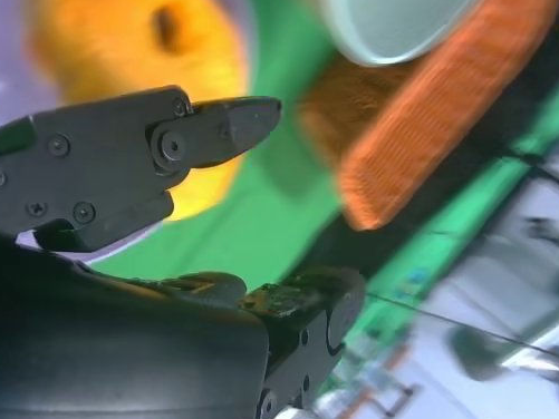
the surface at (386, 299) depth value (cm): 88.1
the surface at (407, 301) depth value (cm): 106.0
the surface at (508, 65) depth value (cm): 46.9
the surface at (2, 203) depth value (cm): 8.6
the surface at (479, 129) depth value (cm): 84.5
